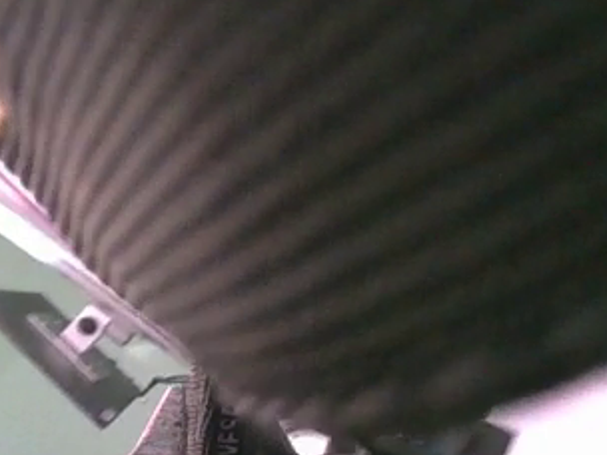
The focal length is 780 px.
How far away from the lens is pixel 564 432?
0.841 metres

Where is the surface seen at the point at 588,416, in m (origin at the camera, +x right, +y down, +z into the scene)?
(0.294, 0.196, 0.821)

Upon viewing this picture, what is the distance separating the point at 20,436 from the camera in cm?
155.1

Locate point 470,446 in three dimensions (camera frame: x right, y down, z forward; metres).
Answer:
(0.083, 0.110, 0.391)

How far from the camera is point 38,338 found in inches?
33.75

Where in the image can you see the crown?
[438, 90]

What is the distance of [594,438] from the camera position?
83.0cm

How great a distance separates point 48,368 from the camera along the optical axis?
80.6 cm

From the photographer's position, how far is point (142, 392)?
3.314ft

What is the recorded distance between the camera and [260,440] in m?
0.108

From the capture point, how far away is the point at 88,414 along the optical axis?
2.584 feet
